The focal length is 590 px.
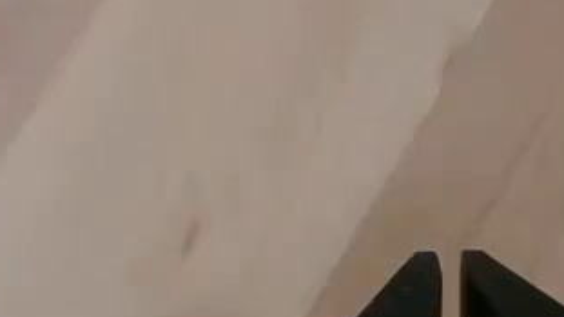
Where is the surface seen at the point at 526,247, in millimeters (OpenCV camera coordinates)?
(66, 24, 150)

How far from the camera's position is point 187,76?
171 millimetres

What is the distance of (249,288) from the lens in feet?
0.526

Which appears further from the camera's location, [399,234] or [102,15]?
[102,15]

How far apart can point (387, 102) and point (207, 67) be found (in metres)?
0.051

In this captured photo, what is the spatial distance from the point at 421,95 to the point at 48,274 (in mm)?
112

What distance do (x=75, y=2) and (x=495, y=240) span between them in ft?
0.442

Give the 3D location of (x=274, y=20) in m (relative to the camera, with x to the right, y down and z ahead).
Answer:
(-0.001, -0.039, 0.170)

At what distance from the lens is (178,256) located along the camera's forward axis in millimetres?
165

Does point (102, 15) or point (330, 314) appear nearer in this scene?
point (330, 314)

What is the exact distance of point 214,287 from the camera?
16.2 cm

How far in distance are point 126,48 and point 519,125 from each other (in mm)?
112

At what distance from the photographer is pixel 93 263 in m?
0.168

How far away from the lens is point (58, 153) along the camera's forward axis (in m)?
0.174

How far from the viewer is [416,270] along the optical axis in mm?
91

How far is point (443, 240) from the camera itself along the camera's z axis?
15.4cm

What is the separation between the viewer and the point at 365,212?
0.519ft

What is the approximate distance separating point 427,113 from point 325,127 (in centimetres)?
2.8

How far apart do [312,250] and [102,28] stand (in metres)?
0.086

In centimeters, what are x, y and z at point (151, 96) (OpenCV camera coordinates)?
(-3.5, -1.7, 17.2)

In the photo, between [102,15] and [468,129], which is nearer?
[468,129]
